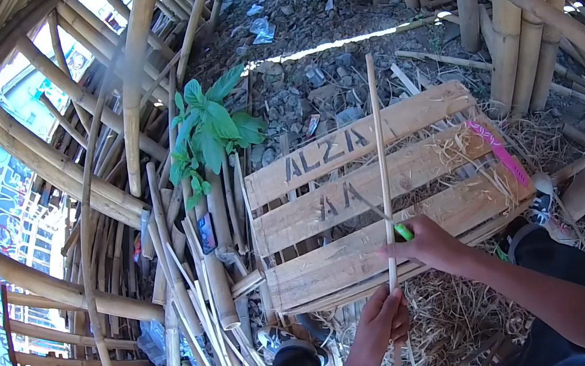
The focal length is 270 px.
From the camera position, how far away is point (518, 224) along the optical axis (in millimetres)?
536

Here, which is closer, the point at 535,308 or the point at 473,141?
the point at 535,308

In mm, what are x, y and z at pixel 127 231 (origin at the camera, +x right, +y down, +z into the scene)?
(-1017, 265, 1416)

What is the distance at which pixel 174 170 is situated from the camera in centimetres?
120.8

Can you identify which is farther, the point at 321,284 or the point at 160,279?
the point at 160,279

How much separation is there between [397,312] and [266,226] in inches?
14.18

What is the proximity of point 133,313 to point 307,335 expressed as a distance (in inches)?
34.05

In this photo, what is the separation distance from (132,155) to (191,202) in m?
0.346

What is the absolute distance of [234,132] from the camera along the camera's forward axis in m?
1.038

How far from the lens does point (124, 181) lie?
139.3 centimetres

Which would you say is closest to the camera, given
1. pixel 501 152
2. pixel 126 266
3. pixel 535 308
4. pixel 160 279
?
pixel 535 308

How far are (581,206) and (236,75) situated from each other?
1.298 metres

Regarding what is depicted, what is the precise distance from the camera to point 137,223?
128.3 centimetres

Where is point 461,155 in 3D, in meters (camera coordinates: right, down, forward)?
(0.333, -0.060, 0.469)

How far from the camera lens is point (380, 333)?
0.982ft

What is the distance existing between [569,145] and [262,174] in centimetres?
106.3

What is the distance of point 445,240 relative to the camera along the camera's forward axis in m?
0.305

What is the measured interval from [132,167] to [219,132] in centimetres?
43.6

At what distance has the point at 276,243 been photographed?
0.585m

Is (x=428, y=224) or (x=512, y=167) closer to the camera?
(x=428, y=224)

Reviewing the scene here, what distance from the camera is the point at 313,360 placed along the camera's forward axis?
0.608 metres

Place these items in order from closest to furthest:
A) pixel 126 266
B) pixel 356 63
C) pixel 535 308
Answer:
pixel 535 308
pixel 356 63
pixel 126 266

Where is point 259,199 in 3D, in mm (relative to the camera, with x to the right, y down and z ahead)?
(-78, 38, 650)
